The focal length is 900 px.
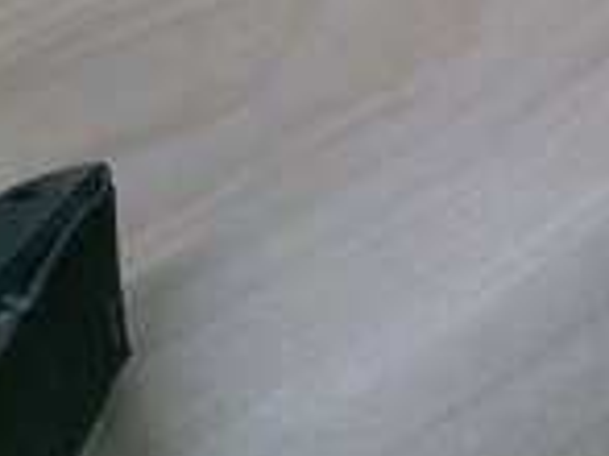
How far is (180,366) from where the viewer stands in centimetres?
11.1

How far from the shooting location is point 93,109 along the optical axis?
12.6 cm

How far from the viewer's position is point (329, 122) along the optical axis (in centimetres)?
12.4

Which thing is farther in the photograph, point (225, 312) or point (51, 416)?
point (225, 312)

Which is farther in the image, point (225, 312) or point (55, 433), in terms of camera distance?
point (225, 312)

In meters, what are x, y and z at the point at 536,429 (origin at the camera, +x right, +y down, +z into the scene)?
(0.028, 0.024, 0.107)

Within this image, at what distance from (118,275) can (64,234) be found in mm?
28

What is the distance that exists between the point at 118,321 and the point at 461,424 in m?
0.04

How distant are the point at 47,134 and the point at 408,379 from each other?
0.192 feet

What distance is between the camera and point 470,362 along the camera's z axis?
11.0 centimetres

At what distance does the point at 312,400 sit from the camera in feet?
0.36

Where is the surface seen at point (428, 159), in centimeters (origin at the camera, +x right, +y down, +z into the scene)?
(1.7, -0.9, 12.1)

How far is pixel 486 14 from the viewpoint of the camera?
131 millimetres

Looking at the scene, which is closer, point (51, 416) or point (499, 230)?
point (51, 416)

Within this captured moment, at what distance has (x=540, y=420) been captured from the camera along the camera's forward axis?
10.7 cm

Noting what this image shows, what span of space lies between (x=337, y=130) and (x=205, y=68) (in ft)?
0.07

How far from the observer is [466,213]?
0.12m

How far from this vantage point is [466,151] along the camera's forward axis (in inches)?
4.80

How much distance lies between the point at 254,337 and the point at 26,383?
1.61 inches

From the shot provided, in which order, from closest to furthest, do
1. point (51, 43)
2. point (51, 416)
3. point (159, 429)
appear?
point (51, 416) → point (159, 429) → point (51, 43)

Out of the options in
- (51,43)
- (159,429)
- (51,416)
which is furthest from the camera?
(51,43)

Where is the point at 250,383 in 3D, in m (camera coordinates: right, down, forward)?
(-0.006, 0.018, 0.110)
